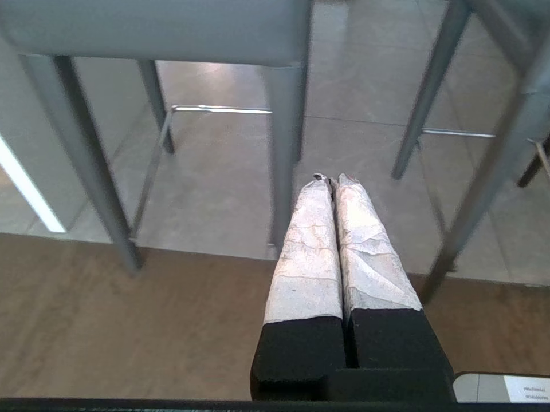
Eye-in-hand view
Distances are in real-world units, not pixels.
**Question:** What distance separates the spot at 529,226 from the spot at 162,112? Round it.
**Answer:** About 1.04 metres

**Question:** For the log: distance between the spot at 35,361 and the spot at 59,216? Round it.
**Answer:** About 0.33 metres

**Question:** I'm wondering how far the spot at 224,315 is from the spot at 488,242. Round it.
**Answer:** About 0.69 metres

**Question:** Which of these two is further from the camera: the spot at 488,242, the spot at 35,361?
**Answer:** The spot at 488,242

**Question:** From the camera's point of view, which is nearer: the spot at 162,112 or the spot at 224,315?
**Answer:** The spot at 224,315

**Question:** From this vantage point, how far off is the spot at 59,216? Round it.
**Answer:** About 0.90 metres

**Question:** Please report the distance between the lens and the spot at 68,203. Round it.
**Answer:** About 0.93 metres

